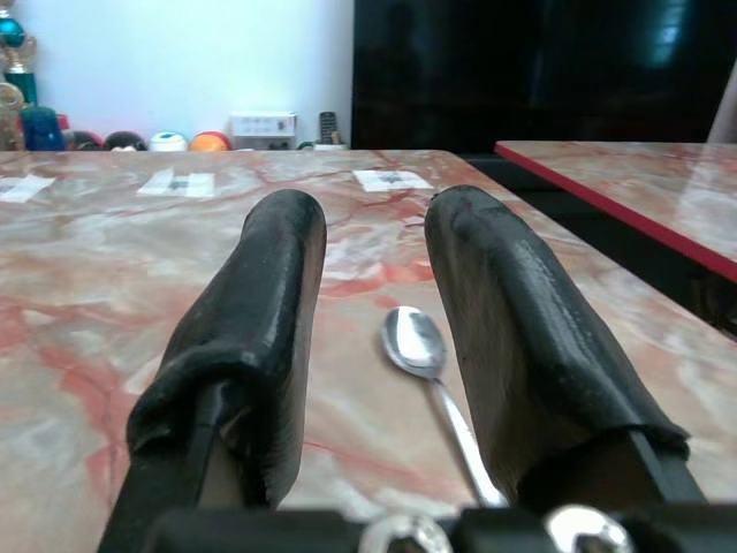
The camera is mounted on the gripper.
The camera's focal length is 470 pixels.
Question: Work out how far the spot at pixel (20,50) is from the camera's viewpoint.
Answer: 113.2 centimetres.

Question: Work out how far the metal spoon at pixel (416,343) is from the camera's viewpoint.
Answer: 28.6 centimetres.

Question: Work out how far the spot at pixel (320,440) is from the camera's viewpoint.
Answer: 23.2 centimetres.

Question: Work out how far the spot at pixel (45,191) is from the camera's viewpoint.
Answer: 57.5 centimetres.

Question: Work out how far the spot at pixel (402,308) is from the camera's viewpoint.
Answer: 31.2 centimetres.

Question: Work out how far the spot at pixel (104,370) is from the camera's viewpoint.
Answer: 27.4 centimetres.

